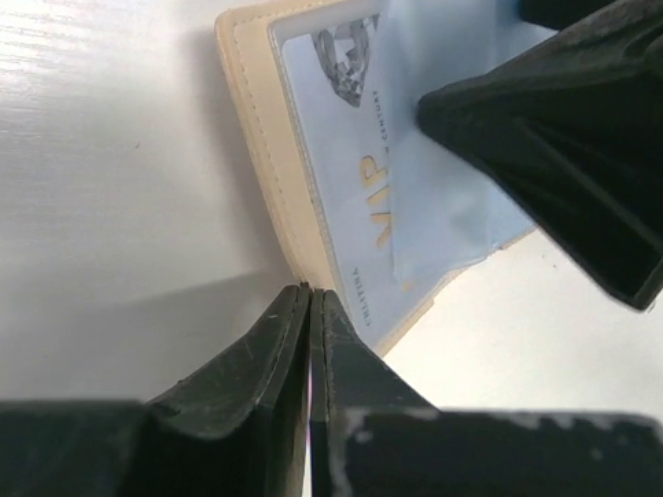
front-most of point x=88, y=224, point x=651, y=341 ... Point x=88, y=224.
farthest of point x=341, y=73 and point x=463, y=304 ... Point x=463, y=304.
further back: point x=330, y=180 or point x=415, y=150 ... Point x=415, y=150.
range to point x=218, y=357 ... 9.7 cm.
